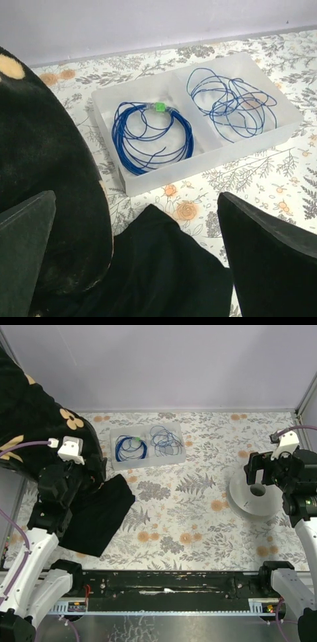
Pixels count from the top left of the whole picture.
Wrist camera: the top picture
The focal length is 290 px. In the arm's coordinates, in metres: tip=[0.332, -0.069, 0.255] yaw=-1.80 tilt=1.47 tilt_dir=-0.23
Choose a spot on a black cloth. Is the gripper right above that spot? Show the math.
Black cloth: pixel (170, 265)
Spot straight below the gripper: (138, 283)
Offset right in the image ≈ 0.038 m
Offset up in the image ≈ 0.021 m
Image right, in the arm's axes = (cos(yaw), sin(yaw)) = (cos(-1.80), sin(-1.80)) = (-0.227, -0.974)
Image up, in the arm's axes = (-sin(yaw), cos(yaw)) = (0.974, -0.227)
Move = offset right × image right + offset up × image up = 0.038 × (-0.227, -0.974) + 0.021 × (0.974, -0.227) = (0.012, -0.042) m
Goal = tip + move = (0.332, -0.069) + (0.012, -0.042) = (0.344, -0.111) m
Distance to move = √(0.012² + (-0.042)²) = 0.044 m
Lined up (within 0.02 m)? 0.044 ≥ 0.02, so no
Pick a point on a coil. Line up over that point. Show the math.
Coil: pixel (152, 132)
Spot straight below the gripper: (138, 283)
Offset right in the image ≈ 0.022 m
Offset up in the image ≈ 0.237 m
Image right, in the arm's axes = (cos(yaw), sin(yaw)) = (cos(-1.80), sin(-1.80)) = (-0.227, -0.974)
Image up, in the arm's axes = (-sin(yaw), cos(yaw)) = (0.974, -0.227)
Move = offset right × image right + offset up × image up = 0.022 × (-0.227, -0.974) + 0.237 × (0.974, -0.227) = (0.226, -0.075) m
Goal = tip + move = (0.332, -0.069) + (0.226, -0.075) = (0.558, -0.144) m
Distance to move = √(0.226² + (-0.075)²) = 0.238 m
Lined up before moving (within 0.02 m)? 0.238 ≥ 0.02, so no
